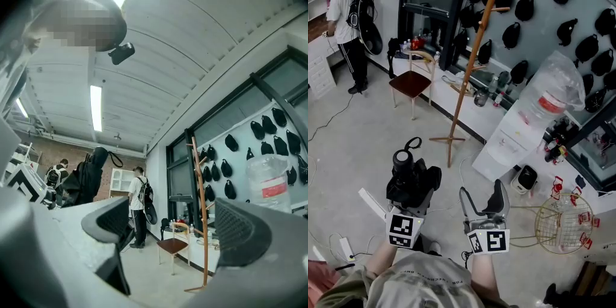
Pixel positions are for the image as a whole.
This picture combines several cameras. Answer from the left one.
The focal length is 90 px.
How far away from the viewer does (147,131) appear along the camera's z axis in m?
2.662

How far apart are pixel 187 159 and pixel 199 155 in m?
0.276

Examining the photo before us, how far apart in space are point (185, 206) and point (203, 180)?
2.882 ft

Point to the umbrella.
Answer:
[88,174]

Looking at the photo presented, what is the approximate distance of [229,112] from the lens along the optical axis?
1121 mm

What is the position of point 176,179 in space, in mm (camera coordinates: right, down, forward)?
(524, 612, 2122)

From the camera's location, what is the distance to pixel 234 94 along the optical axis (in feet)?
3.174

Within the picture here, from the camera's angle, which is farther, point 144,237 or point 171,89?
point 144,237

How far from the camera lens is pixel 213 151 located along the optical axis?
126.0cm

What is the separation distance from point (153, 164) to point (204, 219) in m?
2.313

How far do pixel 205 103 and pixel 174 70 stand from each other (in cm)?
78.0

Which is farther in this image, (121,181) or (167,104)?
(121,181)

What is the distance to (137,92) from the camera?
62.21 inches

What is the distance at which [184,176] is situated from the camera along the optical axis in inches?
72.40

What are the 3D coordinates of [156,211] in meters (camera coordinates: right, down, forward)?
(0.032, 1.436, 2.068)

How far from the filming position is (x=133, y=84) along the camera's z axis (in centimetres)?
142.0

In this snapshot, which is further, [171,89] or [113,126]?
[113,126]

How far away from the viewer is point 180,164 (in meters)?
2.034

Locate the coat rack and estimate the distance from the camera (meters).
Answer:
(203, 206), 0.586 meters
